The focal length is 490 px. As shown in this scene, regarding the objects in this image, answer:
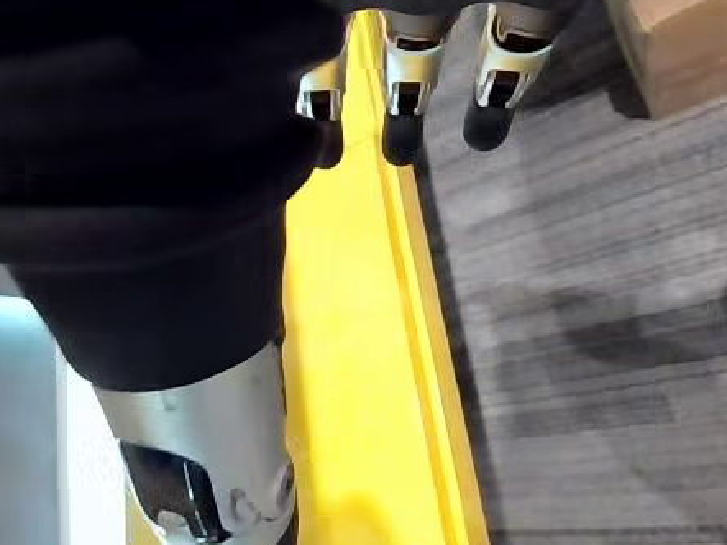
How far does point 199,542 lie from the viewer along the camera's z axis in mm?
65

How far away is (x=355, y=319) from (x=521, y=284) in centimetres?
25.1

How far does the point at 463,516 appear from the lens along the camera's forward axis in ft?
1.404

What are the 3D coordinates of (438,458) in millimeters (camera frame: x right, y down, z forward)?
(64, 161, 438)

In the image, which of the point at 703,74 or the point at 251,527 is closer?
the point at 251,527

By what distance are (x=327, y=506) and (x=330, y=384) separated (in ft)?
0.370

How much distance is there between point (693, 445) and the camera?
0.530 metres

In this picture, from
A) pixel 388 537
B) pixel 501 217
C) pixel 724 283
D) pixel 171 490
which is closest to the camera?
pixel 171 490

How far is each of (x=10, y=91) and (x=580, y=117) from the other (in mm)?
678

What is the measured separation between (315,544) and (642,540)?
0.340 m

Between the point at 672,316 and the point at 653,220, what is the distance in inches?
4.15

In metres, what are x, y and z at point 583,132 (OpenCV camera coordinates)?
(0.264, -0.170, 0.624)

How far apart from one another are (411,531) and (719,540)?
0.317 m

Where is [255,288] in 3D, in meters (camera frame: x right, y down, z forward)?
(-0.013, 0.002, 0.057)

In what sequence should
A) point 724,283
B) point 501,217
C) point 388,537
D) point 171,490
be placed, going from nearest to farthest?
point 171,490 < point 388,537 < point 724,283 < point 501,217

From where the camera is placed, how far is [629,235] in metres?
0.585

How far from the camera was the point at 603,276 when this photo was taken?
59.2 cm

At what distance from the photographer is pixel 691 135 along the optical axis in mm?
568

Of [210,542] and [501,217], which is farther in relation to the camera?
[501,217]

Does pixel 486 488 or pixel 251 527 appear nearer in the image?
pixel 251 527

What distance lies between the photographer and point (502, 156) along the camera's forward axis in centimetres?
66.8

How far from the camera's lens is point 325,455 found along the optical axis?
482 mm

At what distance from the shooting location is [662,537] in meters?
0.531
